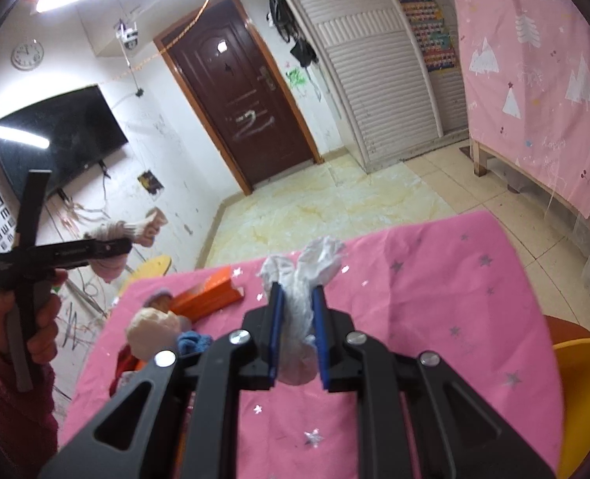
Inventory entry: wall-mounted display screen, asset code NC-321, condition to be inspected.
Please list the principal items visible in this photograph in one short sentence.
The view includes a covered table with assorted objects, a crumpled whitish item between gripper jaws, a door, a wall-mounted screen and a clock.

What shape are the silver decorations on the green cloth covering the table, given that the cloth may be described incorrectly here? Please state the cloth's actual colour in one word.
Pink

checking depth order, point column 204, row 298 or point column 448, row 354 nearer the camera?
Point column 448, row 354

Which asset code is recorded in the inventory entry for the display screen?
Asset code NC-321

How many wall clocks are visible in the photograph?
One wall clock

